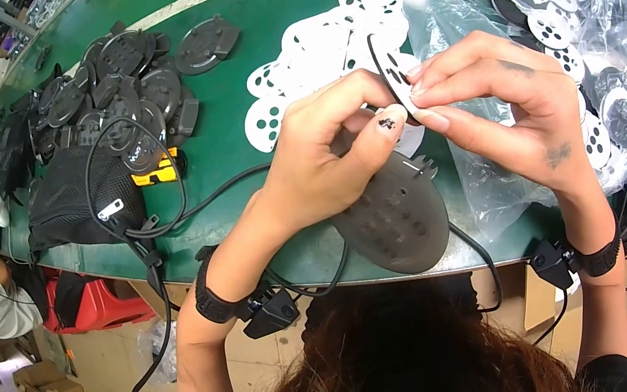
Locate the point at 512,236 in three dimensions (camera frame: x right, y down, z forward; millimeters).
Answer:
(198, 42, 234)

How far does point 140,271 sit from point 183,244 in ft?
0.281

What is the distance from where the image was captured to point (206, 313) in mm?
230

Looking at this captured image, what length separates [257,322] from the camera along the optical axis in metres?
0.265

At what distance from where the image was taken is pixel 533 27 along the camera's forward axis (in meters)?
0.219

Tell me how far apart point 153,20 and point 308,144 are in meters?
0.439

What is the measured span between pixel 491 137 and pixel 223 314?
0.790ft

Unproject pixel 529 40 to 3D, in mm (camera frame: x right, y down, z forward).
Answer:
(255, -187, 231)

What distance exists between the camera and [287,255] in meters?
0.281

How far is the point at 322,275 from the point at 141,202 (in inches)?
9.48

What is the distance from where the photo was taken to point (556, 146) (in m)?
0.104

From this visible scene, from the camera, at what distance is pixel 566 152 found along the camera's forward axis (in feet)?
0.343

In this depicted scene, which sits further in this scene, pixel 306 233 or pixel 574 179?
pixel 306 233

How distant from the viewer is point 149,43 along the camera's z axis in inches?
12.85

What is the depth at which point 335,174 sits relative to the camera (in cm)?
14.6

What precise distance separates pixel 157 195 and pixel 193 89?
0.461ft

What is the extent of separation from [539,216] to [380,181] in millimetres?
204

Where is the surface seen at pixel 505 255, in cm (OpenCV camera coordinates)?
(19.0, 6.0, 23.4)

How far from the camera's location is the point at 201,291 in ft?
0.736
